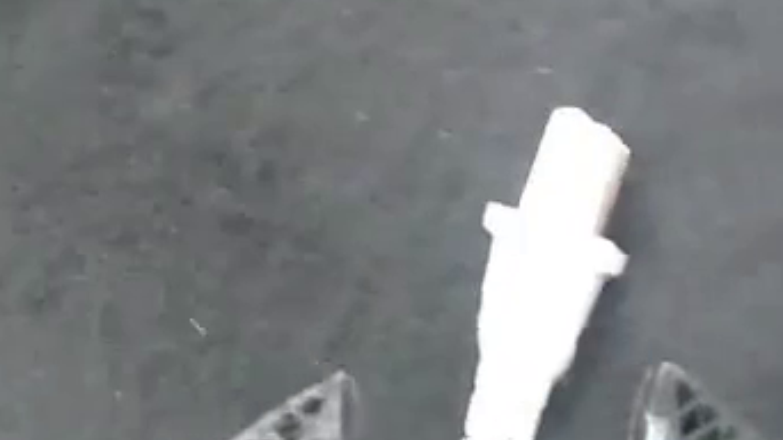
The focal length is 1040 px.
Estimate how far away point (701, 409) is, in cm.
11.8
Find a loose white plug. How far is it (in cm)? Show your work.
Location: (546, 289)
Endpoints: (535, 438), (568, 107)
Apparent size = sqrt((568 - 535)**2 + (438 - 107)**2) = 333 px
Physical size ~ 5.1 cm
Depth = focal length * physical size / apparent size = 1040 * 5.1 / 333 = 15.9 cm
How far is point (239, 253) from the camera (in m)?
0.171
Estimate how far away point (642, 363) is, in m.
0.159
